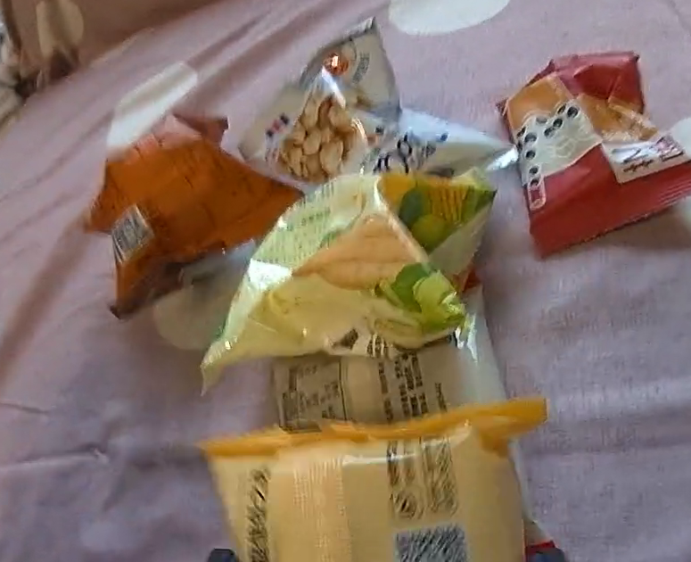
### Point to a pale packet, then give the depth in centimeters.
[385, 377], 14.8 centimeters

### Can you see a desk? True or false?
false

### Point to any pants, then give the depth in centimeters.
pants not found

